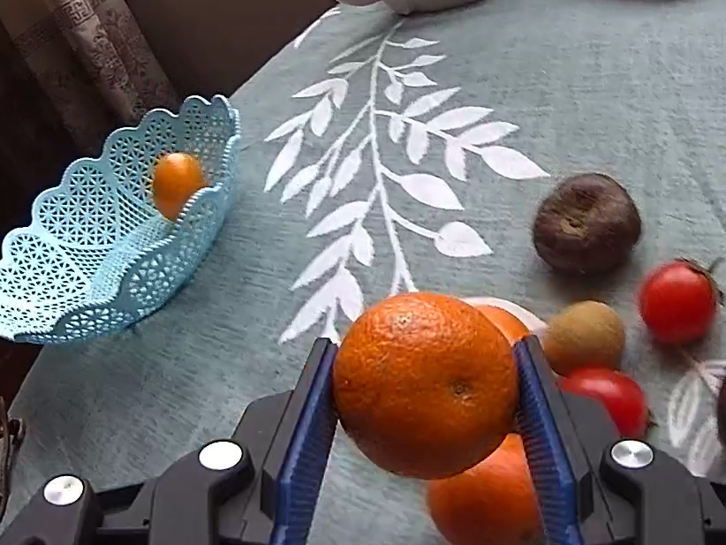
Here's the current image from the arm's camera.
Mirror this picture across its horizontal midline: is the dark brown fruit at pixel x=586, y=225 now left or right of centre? right
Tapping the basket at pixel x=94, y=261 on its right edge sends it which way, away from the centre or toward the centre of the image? away from the centre
